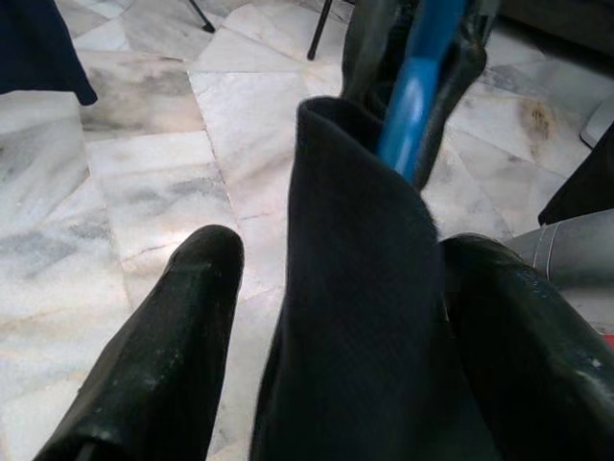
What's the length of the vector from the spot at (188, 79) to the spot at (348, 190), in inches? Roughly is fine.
47 in
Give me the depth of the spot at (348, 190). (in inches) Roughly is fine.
3 in
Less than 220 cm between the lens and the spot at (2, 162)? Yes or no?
Yes
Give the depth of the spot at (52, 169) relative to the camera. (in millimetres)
955 mm
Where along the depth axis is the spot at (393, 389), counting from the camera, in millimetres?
69 mm
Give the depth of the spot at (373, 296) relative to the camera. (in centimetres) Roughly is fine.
7 cm
